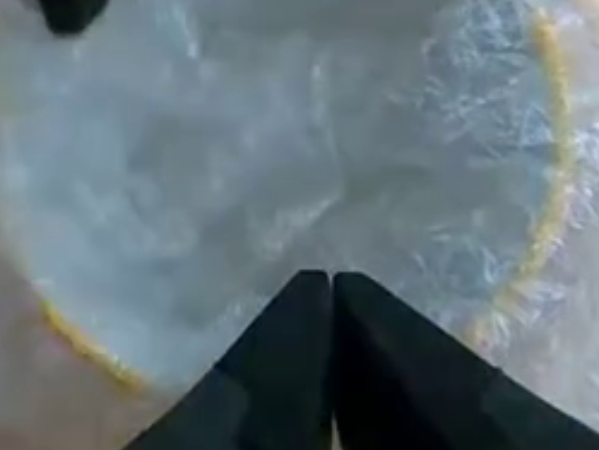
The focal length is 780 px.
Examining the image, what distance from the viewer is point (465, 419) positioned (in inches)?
2.65

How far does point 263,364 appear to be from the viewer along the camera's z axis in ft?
0.255

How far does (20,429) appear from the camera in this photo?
19.3 cm

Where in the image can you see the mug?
(289, 150)

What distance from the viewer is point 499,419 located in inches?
2.65

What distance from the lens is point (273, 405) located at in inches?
2.74

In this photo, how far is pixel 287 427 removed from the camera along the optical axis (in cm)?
6.6

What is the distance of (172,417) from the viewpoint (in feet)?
0.223

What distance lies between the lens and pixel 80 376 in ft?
0.645
